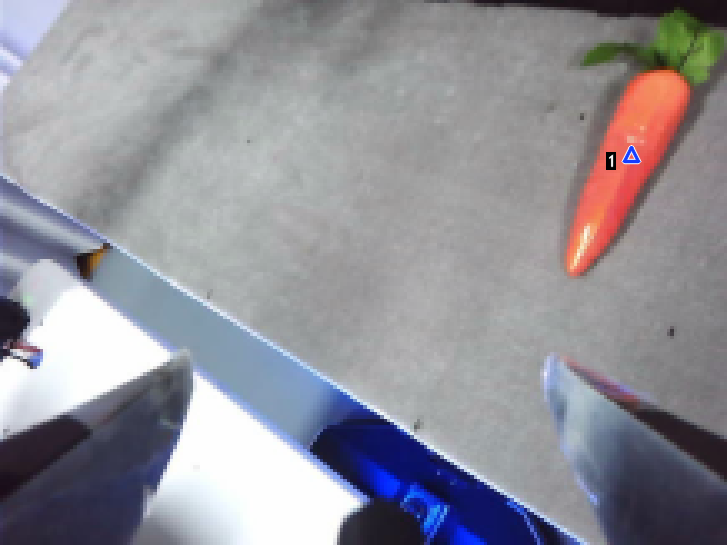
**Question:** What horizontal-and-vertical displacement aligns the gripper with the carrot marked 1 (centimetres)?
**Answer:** 15.8 to the right / 2.6 up

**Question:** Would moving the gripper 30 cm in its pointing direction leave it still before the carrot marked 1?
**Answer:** No.

